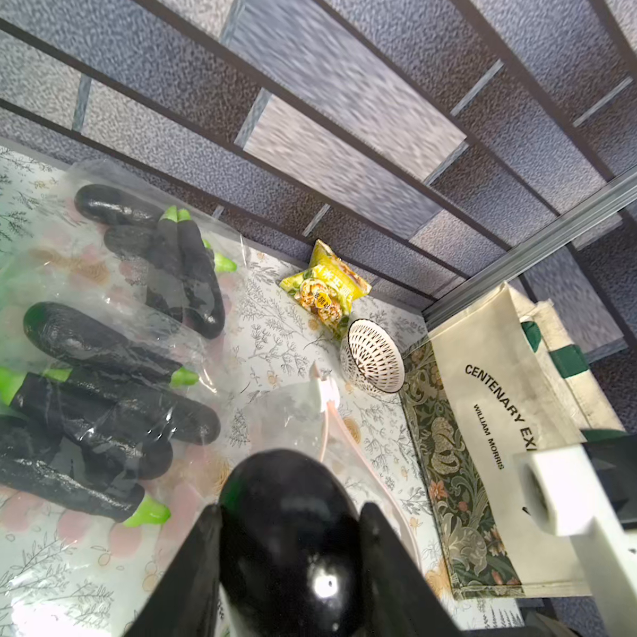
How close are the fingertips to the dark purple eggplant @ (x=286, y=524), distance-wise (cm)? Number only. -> 1.3
